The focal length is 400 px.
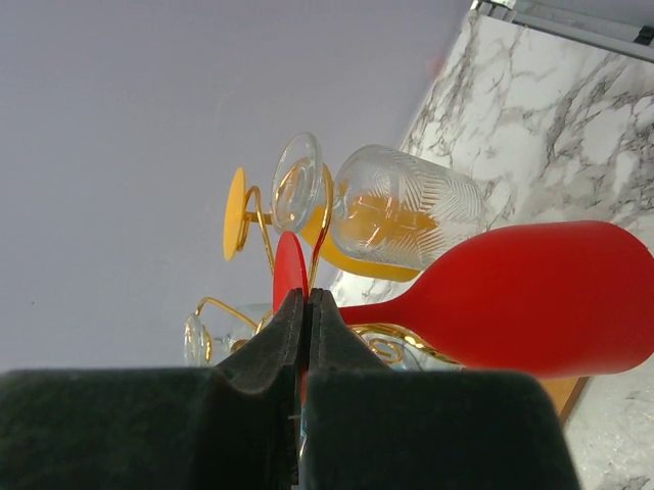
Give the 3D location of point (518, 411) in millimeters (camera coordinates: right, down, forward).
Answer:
(15, 13, 31)

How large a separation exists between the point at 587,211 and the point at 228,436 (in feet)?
1.50

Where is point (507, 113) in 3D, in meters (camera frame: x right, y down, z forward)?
(0.220, -0.167, 0.494)

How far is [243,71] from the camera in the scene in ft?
1.69

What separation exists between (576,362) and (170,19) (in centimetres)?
50.7

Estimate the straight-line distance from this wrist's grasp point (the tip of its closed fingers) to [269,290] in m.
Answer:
0.63

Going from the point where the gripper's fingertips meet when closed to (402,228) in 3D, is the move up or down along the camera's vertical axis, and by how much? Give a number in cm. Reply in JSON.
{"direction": "up", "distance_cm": 3.1}

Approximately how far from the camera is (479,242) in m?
0.19

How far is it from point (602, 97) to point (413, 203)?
1.044ft

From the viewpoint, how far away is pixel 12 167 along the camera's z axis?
18.92 inches

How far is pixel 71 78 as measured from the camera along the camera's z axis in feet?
1.47

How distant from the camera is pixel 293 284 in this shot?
151 millimetres

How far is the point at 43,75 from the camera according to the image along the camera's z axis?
437mm

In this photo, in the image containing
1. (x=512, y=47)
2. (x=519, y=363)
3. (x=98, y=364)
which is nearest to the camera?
(x=519, y=363)

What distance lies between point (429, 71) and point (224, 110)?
31.4 cm

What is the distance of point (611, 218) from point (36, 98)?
0.63 meters

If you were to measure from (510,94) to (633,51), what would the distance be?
0.415ft

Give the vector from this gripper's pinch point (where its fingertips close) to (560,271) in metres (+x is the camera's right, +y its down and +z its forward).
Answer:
(0.105, -0.010, 0.021)

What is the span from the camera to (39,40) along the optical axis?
41.8 centimetres

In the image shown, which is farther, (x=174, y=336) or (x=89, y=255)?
(x=174, y=336)

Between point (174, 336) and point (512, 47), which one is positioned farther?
point (174, 336)

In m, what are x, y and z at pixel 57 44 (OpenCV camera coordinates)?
(-0.293, -0.219, 0.426)

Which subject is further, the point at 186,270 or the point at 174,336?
the point at 174,336

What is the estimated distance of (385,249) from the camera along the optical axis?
0.23 meters

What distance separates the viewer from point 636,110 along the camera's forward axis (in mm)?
375

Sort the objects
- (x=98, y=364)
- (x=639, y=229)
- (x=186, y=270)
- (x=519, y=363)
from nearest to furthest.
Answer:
(x=519, y=363)
(x=639, y=229)
(x=186, y=270)
(x=98, y=364)

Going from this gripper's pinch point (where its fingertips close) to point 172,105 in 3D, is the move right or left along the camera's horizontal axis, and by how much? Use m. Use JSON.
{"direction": "left", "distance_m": 0.195}
